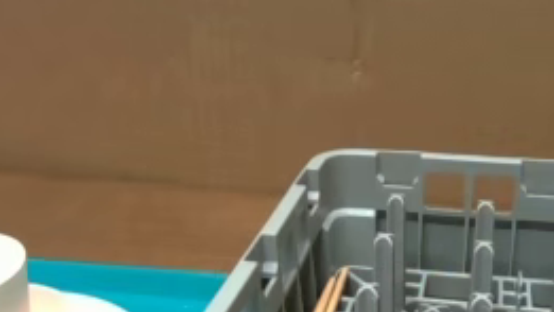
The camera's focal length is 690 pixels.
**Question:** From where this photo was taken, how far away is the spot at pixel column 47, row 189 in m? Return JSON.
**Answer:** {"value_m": 0.703}

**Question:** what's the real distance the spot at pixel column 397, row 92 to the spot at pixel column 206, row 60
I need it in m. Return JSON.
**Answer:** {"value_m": 0.175}

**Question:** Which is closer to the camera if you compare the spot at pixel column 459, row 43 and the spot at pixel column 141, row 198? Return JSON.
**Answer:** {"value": "spot at pixel column 459, row 43"}

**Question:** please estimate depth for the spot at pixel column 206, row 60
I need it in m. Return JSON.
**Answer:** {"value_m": 0.647}

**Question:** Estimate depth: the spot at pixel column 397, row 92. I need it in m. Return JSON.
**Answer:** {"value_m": 0.597}

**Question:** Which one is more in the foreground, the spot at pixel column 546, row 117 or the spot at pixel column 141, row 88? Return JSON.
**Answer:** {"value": "spot at pixel column 546, row 117"}

